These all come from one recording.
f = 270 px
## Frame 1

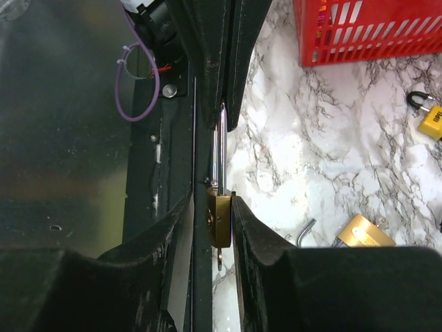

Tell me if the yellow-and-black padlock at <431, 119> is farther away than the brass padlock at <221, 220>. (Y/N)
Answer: Y.
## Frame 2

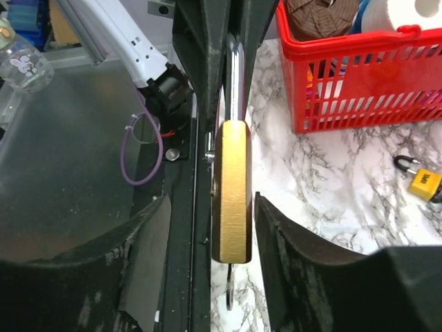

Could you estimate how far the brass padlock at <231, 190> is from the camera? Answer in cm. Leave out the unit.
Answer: 9
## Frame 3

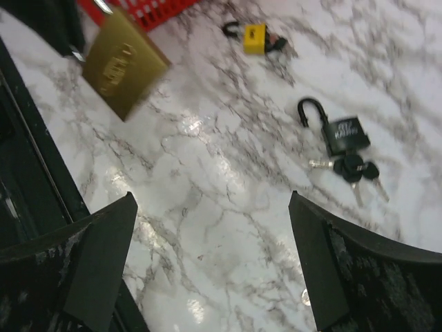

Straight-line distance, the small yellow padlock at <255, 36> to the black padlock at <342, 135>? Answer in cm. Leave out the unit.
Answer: 21
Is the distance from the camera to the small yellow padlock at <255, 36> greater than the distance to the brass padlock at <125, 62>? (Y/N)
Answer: Y.
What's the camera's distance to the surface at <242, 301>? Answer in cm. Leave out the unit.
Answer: 36
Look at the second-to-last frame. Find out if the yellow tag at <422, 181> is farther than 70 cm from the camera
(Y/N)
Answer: N.
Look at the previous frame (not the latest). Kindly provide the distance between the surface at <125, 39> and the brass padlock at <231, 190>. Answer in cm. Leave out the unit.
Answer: 44
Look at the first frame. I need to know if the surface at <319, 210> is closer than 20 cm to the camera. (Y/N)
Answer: N.
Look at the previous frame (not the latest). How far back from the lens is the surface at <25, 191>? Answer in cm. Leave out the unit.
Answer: 59
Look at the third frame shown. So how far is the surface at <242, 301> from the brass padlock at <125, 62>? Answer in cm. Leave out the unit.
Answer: 32
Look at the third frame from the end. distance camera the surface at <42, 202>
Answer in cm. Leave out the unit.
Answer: 52
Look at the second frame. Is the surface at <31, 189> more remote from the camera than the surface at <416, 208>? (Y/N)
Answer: Y.
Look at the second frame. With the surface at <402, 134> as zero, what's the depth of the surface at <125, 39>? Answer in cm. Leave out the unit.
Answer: -9
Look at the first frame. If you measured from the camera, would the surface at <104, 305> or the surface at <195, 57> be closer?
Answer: surface at <104, 305>
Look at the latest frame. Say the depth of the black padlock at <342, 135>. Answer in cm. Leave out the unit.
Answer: 39
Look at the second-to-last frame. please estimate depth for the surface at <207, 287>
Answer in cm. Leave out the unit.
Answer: 44
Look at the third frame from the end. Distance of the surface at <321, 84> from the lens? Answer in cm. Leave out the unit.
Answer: 50
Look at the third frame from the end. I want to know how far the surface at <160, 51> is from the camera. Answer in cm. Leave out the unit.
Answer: 51
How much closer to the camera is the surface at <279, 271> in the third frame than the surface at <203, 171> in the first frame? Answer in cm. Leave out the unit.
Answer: 12
